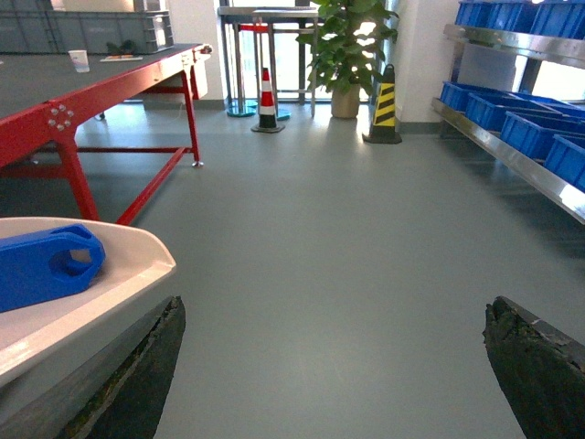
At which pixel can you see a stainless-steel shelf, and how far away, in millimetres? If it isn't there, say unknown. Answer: <513, 151>, 2137 mm
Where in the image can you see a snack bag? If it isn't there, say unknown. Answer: unknown
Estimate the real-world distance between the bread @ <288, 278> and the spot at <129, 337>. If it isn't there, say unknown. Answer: unknown
